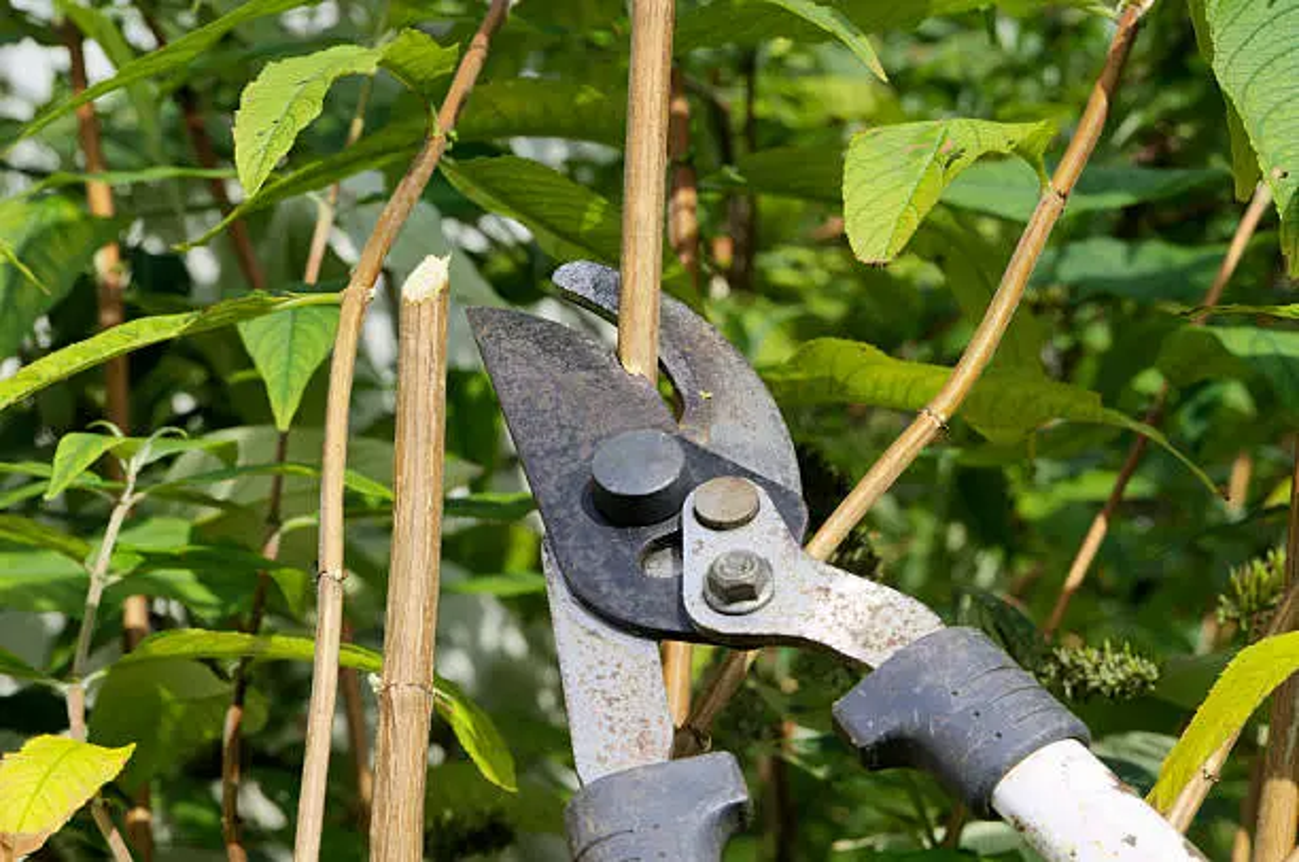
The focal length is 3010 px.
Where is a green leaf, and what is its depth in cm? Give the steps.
Location: (924, 381)
Edges: (767, 372), (1208, 478)
Size in pixels = sqrt((1208 - 767)**2 + (478 - 372)**2) = 454 px
Physical size ~ 14.3 cm
Depth = focal length * physical size / size in pixels = 3010 * 14.3 / 454 = 94.8 cm
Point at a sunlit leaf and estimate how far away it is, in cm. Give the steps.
Location: (357, 659)
Edges: (149, 638), (501, 739)
Size in pixels = sqrt((501 - 149)**2 + (739 - 638)**2) = 366 px
Physical size ~ 10.7 cm
Depth = focal length * physical size / size in pixels = 3010 * 10.7 / 366 = 88.0 cm
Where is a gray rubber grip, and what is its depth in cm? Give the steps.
Location: (954, 714)
Edges: (835, 705), (1085, 725)
Size in pixels = sqrt((1085 - 835)**2 + (725 - 705)**2) = 251 px
Physical size ~ 6.1 cm
Depth = focal length * physical size / size in pixels = 3010 * 6.1 / 251 = 73.2 cm
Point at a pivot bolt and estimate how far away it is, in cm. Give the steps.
Location: (639, 478)
Edges: (608, 516), (671, 436)
Size in pixels = sqrt((671 - 608)**2 + (516 - 436)**2) = 102 px
Physical size ~ 2.7 cm
Depth = focal length * physical size / size in pixels = 3010 * 2.7 / 102 = 79.7 cm
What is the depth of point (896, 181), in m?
0.796
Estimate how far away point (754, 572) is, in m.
0.762
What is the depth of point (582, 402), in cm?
81.4
